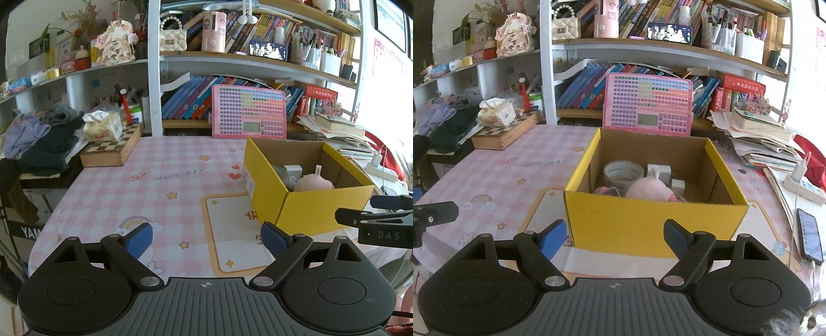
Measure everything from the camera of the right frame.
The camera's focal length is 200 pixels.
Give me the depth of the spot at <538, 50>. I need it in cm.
66.4 centimeters

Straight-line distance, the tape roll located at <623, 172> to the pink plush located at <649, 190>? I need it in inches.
7.0 inches

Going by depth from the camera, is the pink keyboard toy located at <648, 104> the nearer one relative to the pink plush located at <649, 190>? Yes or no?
no

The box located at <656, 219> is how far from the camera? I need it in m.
0.241 meters

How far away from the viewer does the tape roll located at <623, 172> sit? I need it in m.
0.454 meters

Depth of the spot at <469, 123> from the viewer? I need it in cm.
60.1 centimeters

